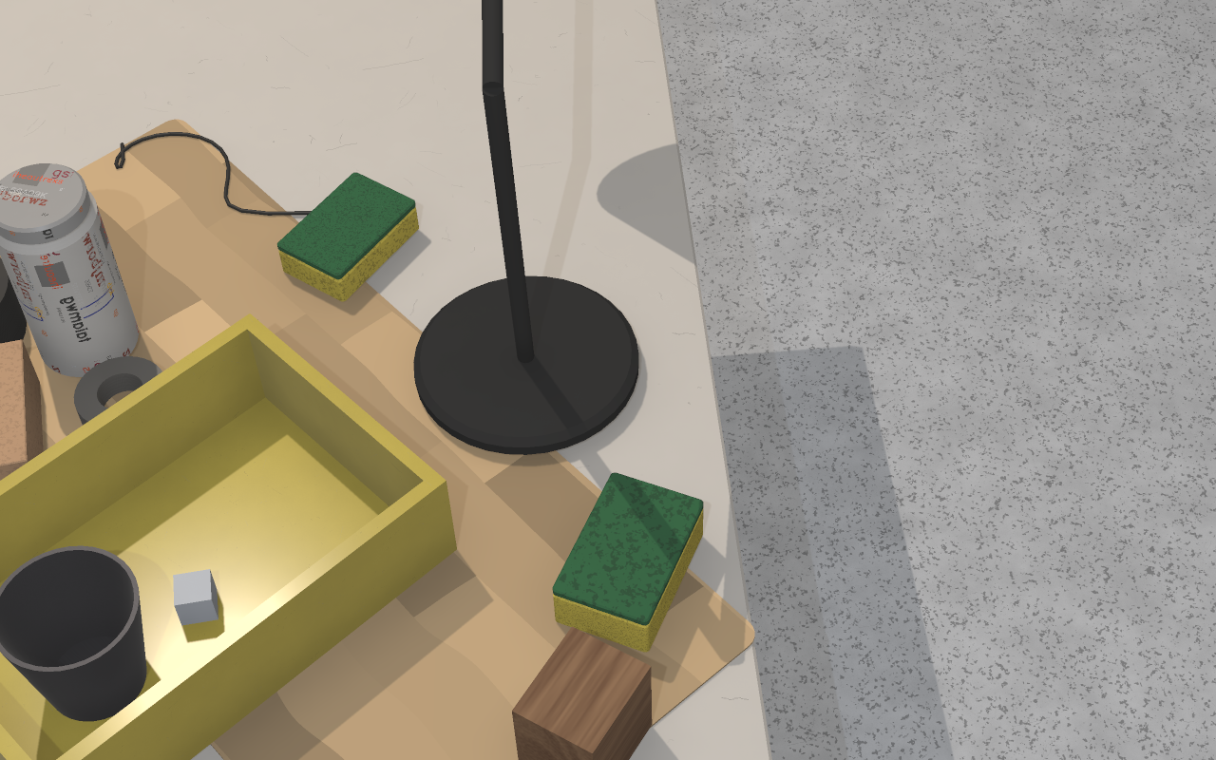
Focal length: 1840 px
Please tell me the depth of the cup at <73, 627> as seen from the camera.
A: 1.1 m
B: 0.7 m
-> A: 1.1 m
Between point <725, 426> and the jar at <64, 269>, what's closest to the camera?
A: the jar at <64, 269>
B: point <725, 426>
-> A: the jar at <64, 269>
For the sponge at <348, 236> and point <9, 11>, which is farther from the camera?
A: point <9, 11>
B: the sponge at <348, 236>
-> A: point <9, 11>
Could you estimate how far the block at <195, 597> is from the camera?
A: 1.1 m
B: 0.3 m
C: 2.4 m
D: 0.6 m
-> A: 1.1 m
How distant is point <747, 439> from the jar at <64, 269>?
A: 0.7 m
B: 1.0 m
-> B: 1.0 m
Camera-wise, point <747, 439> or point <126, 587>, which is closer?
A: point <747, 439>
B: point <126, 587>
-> B: point <126, 587>
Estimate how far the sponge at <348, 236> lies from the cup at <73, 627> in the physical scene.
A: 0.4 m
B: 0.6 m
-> A: 0.4 m
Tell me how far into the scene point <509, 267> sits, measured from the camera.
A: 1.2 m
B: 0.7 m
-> A: 1.2 m
